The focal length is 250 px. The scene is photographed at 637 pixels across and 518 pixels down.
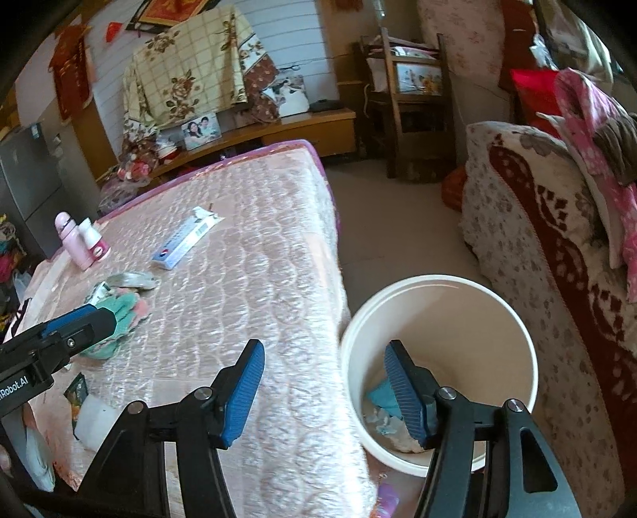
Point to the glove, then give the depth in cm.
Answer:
[123, 314], 22.5 cm

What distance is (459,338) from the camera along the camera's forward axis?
361mm

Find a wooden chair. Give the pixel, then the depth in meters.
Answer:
(410, 104), 0.978 meters

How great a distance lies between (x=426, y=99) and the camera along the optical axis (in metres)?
0.945

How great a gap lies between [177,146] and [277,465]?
5.945 feet

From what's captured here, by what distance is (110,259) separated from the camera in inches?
15.47

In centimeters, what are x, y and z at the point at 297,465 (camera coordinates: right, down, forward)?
(-1.5, 12.4, 13.4)

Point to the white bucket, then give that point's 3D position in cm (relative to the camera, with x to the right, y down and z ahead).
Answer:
[513,326], at (26.2, 5.9, 25.5)

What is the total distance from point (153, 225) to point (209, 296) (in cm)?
33.8

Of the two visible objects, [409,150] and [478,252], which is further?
[409,150]

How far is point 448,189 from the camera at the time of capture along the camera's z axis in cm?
100.2

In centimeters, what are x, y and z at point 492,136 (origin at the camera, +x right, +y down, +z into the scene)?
(45.1, -38.6, 44.2)

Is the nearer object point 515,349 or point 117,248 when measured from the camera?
point 515,349

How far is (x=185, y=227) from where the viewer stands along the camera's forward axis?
1.141 ft

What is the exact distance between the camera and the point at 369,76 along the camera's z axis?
111.1cm

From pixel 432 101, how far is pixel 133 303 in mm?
1483

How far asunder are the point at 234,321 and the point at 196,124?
1.601 metres

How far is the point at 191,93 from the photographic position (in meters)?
1.027

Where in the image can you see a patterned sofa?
(557, 247)

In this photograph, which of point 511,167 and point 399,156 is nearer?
point 511,167

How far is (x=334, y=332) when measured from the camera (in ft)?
0.704

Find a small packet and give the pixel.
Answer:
[78,392]

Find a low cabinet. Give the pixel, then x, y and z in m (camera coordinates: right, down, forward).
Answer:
(287, 132), at (-0.188, -0.849, 1.188)
